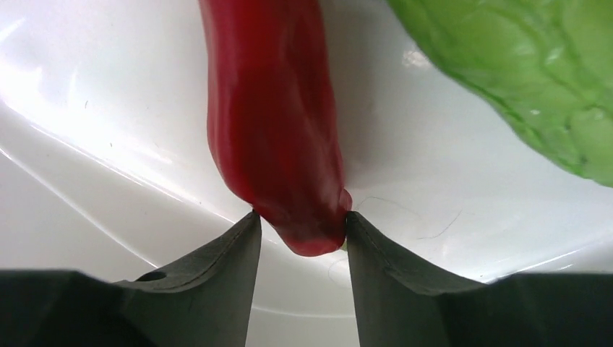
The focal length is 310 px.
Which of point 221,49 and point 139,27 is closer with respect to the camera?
point 221,49

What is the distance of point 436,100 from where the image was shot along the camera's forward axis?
0.394 ft

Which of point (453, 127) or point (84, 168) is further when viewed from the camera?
point (84, 168)

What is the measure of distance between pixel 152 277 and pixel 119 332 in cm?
3.1

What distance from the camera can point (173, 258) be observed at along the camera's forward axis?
17.2cm

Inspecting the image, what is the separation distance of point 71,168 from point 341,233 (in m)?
0.139

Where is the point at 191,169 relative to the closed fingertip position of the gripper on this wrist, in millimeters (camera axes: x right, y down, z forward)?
(-53, -21, 15)

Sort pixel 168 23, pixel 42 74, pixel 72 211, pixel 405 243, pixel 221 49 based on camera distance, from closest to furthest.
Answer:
pixel 221 49, pixel 168 23, pixel 42 74, pixel 72 211, pixel 405 243

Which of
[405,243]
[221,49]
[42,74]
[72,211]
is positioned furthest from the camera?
[405,243]

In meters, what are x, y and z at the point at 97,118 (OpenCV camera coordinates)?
(-0.098, -0.028, 0.146)

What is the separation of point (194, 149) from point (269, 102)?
0.248 ft

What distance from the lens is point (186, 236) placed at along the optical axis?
18.0 cm

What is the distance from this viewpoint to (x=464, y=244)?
0.184m

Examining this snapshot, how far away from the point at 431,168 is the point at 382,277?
0.268 feet

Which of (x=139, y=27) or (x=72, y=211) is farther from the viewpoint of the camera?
(x=72, y=211)

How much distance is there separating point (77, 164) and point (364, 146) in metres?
0.144

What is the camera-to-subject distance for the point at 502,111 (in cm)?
8.7

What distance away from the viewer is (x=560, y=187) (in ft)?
0.473

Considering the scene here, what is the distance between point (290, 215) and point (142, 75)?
8.4cm

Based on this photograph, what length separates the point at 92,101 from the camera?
5.49 inches

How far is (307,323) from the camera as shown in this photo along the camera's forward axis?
0.201m

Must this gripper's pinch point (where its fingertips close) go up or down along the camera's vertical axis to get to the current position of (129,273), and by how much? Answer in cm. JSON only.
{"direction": "down", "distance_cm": 3.1}

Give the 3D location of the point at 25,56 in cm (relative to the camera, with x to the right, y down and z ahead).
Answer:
(-11.5, -4.9, 12.7)

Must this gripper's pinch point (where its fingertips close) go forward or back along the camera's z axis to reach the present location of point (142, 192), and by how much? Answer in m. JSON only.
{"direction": "forward", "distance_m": 0.023}

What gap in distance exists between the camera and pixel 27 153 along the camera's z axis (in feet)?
0.485

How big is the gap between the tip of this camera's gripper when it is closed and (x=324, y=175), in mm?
36

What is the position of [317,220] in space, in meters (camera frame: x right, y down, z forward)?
(0.005, 0.019, 0.134)
